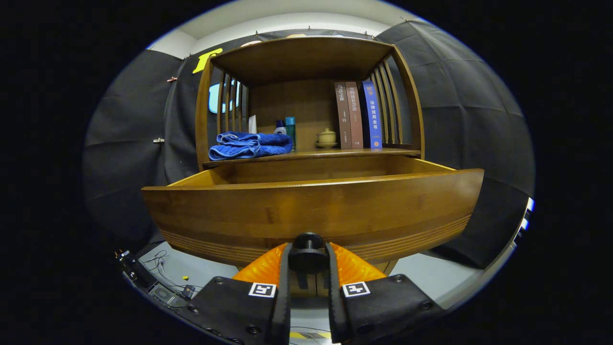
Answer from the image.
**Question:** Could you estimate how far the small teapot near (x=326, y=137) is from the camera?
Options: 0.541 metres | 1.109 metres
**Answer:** 0.541 metres

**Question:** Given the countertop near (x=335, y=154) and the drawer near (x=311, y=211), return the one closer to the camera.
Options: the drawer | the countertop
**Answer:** the drawer

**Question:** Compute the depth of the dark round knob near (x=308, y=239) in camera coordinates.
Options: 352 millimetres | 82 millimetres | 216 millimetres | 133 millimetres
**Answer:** 133 millimetres

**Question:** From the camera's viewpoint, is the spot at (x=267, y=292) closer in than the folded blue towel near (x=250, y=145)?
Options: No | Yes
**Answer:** Yes

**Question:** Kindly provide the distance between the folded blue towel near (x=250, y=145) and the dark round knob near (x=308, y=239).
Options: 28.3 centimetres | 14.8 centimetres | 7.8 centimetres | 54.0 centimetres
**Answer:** 28.3 centimetres

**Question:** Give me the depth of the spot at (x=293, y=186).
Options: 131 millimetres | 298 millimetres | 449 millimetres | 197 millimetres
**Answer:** 131 millimetres

